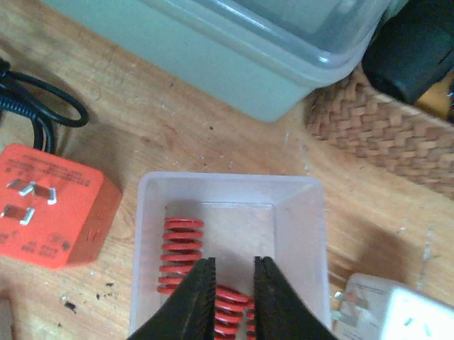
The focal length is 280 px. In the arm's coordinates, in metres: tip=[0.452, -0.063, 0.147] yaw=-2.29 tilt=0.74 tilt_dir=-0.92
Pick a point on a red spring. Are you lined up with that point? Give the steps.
Red spring: at (181, 246)
Spot straight below the gripper: (205, 259)
Offset right in the image ~ -0.019 m
Offset up in the image ~ 0.009 m
Image right, in the arm's axes = (cos(yaw), sin(yaw)) = (cos(-2.29), sin(-2.29)) = (-0.659, -0.752)
Image up, in the arm's axes = (-sin(yaw), cos(yaw)) = (0.752, -0.659)
Move = offset right * image right + offset up * image up = -0.019 * (-0.659, -0.752) + 0.009 * (0.752, -0.659) = (0.019, 0.008) m
Target = tip + move = (0.452, -0.063) + (0.019, 0.008) = (0.471, -0.055) m
Distance to move = sqrt(0.019**2 + 0.008**2) = 0.021 m
Lined up (within 0.02 m)? 0.021 >= 0.02, so no
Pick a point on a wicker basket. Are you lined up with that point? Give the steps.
Wicker basket: at (388, 132)
Spot straight below the gripper: (205, 259)
Offset right in the image ~ 0.128 m
Offset up in the image ~ 0.089 m
Image right, in the arm's axes = (cos(yaw), sin(yaw)) = (cos(-2.29), sin(-2.29)) = (-0.659, -0.752)
Image up, in the arm's axes = (-sin(yaw), cos(yaw)) = (0.752, -0.659)
Move = offset right * image right + offset up * image up = 0.128 * (-0.659, -0.752) + 0.089 * (0.752, -0.659) = (-0.017, -0.155) m
Target = tip + move = (0.452, -0.063) + (-0.017, -0.155) = (0.435, -0.218) m
Distance to move = sqrt((-0.017)**2 + (-0.155)**2) = 0.156 m
Lined up (within 0.02 m)? 0.156 >= 0.02, so no
